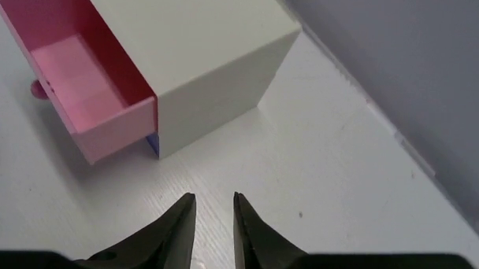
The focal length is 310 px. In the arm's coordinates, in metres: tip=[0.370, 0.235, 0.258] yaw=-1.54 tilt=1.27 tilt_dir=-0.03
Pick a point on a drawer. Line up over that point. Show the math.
Drawer: pixel (102, 97)
Where the gripper would land: (180, 251)
Offset right in the image ~ -0.098 m
Offset up in the image ~ 0.145 m
Image right, in the arm's axes = (cos(yaw), sin(yaw)) = (cos(-1.54), sin(-1.54)) = (0.031, -1.000)
Image up, in the arm's axes = (-sin(yaw), cos(yaw)) = (1.000, 0.031)
Move = offset right * image right + offset up * image up = -0.098 * (0.031, -1.000) + 0.145 * (1.000, 0.031) = (0.142, 0.102) m
Goal = tip + move = (0.370, 0.235) + (0.142, 0.102) = (0.512, 0.337) m
Length of the move = sqrt(0.142**2 + 0.102**2) = 0.175 m
Lined up to begin with (within 0.02 m)? 0.175 >= 0.02, so no
